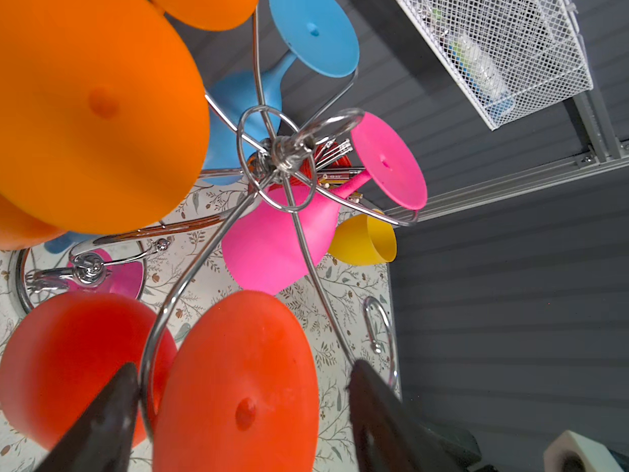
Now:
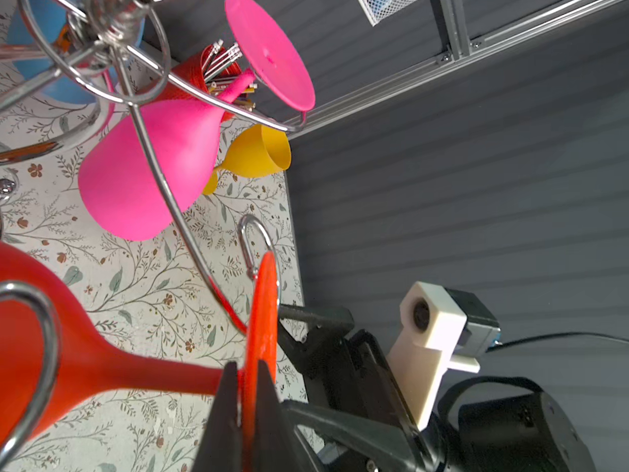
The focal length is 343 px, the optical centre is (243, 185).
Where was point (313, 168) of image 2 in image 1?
[419, 262]
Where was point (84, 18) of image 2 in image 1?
[267, 154]
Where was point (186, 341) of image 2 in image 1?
hidden
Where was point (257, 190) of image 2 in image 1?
[357, 277]
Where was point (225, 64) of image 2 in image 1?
[336, 157]
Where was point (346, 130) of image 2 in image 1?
[460, 225]
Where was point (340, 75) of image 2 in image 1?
[454, 169]
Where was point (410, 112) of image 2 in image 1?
[542, 214]
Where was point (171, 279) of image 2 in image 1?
hidden
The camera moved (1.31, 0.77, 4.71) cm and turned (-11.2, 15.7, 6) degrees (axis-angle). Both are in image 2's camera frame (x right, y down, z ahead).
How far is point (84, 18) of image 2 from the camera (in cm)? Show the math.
Same point in image 1: (267, 154)
Lens distortion: small, but non-square pixels can throw off triangulation
Depth by eye: about 11.7 cm
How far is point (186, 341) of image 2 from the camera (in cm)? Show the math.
Same point in image 1: hidden, so can't triangulate
Depth by eye: about 51.7 cm
